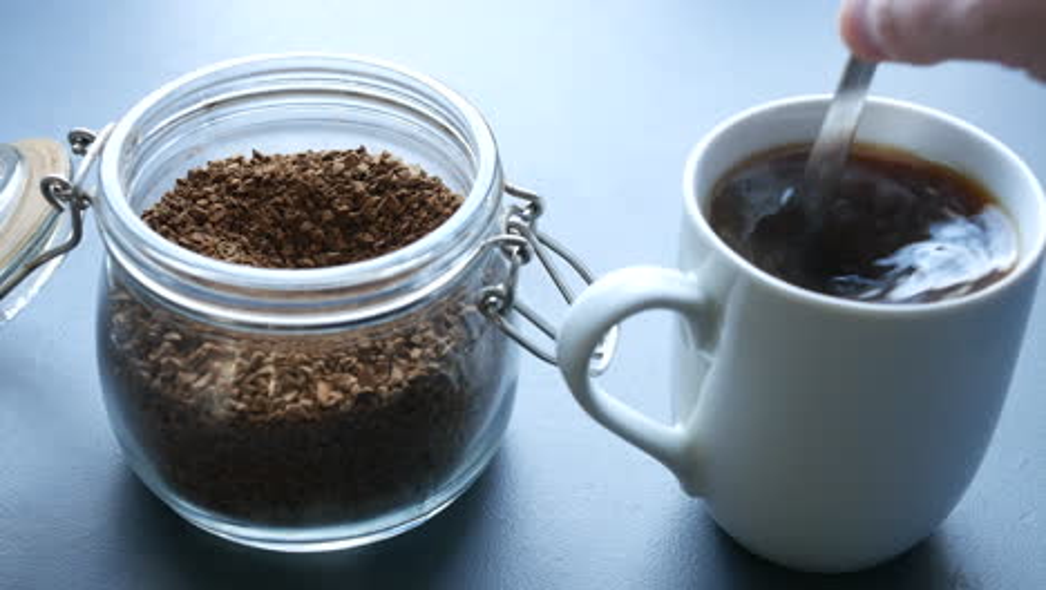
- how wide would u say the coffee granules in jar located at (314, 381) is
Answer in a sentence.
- The coffee granules in jar located at (314, 381) is roughly 9.2 cm across.
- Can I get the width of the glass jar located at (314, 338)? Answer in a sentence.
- In reality, the glass jar located at (314, 338) is 9.5 cm wide.
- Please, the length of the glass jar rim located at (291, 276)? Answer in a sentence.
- The longest side of the glass jar rim located at (291, 276) is approximately 8.8 cm.
